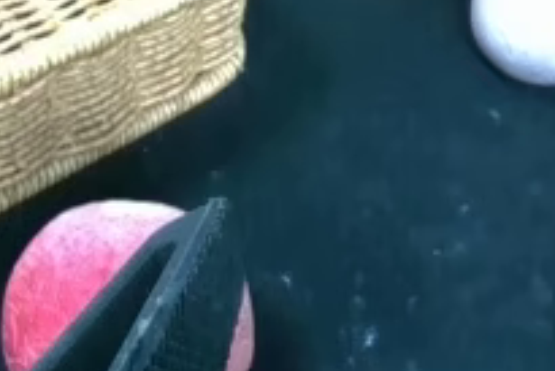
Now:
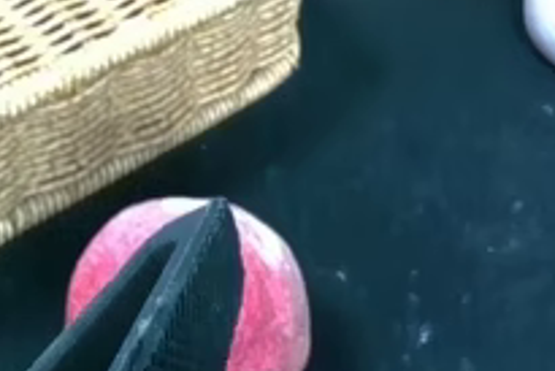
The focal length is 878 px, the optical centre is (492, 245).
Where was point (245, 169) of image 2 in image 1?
[188, 171]
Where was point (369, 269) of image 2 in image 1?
[314, 272]
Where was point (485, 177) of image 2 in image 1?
[432, 181]
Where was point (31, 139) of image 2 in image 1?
out of view
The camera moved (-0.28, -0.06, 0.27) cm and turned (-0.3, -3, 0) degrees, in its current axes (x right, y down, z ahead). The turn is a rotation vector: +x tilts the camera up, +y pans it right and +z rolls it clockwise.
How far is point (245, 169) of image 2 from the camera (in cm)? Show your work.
In image 1: (188, 171)
Lens distortion: small
Corrected for the turn = (188, 171) rotated by (0.3, 3, 0) degrees = (238, 168)
Shift in x = 238 − 245 = -7 px, too small to triangulate
Estimated depth ≈ 31.6 cm
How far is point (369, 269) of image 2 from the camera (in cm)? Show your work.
In image 1: (314, 272)
Lens distortion: small
Corrected for the turn = (314, 272) rotated by (0.3, 3, 0) degrees = (361, 267)
Shift in x = 361 − 369 = -8 px, too small to triangulate
Estimated depth ≈ 31.1 cm
